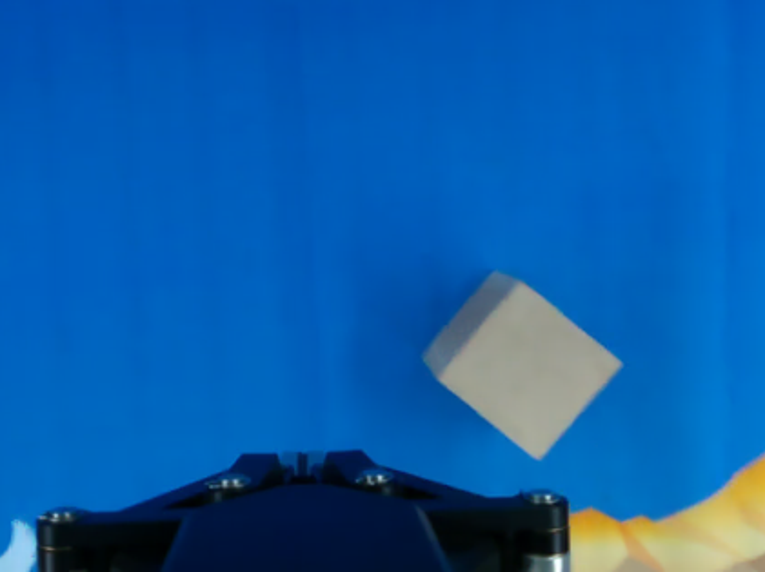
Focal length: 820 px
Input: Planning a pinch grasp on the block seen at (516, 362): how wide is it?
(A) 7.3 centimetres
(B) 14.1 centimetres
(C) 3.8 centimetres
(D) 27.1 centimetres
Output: A
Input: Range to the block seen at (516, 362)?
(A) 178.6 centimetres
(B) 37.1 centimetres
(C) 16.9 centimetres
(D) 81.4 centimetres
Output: B
